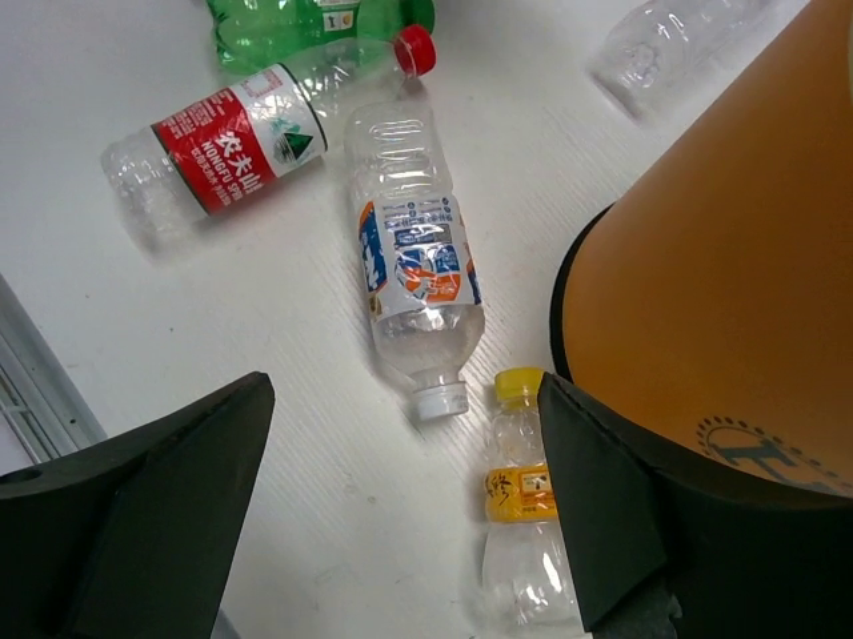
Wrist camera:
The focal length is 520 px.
By how much, and which way, is the yellow-capped bottle at column 528, row 591 off to the side of the gripper?
1. 6.6 centimeters left 2. 6.6 centimeters right
Answer:
2. 6.6 centimeters right
Forward distance along the gripper's pointing direction, fingertips to the green bottle at column 256, row 32?
1. 28.2 centimeters 2. 52.7 centimeters
Answer:
1. 28.2 centimeters
Would a 10 centimeters advance of the TCP along its approach vector fall short of the red cap at column 413, row 43?
1. No 2. Yes
Answer:
2. Yes
How far do the fingertips need to slide left or right to match up with the green bottle at column 256, row 32?
1. 10.8 centimeters left 2. 10.8 centimeters right
Answer:
1. 10.8 centimeters left
Does the ray from the fingers go within 1.4 centimeters of the red cap at column 413, row 43?
1. No 2. Yes
Answer:
1. No
Guess how far the yellow-capped bottle at column 528, row 591 is from the lens.
1. 51.9 centimeters 2. 30.6 centimeters
Answer:
2. 30.6 centimeters
